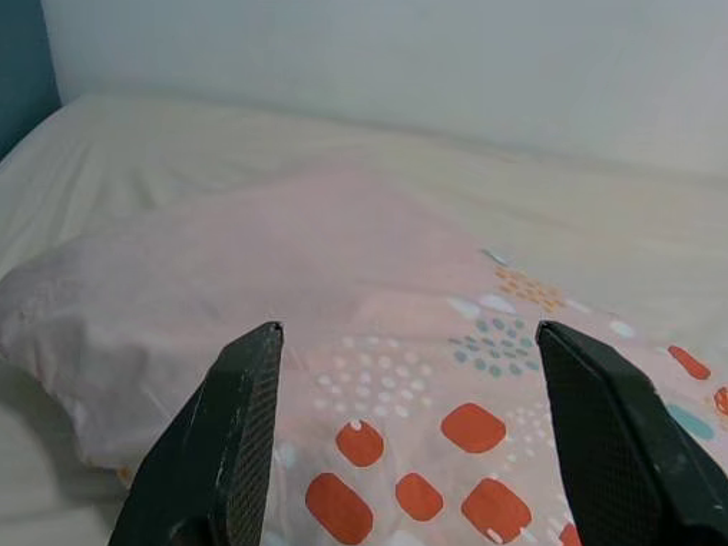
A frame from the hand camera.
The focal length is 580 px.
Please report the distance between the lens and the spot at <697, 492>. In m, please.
Looks like 0.070 m.
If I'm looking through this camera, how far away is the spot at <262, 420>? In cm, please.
Approximately 9.2 cm.
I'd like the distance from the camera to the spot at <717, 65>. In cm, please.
The spot at <717, 65> sits about 88.0 cm away.
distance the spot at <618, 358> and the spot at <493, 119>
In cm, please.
The distance is about 89.6 cm.
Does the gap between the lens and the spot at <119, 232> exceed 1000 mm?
Nope.
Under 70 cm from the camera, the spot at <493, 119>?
Nope.
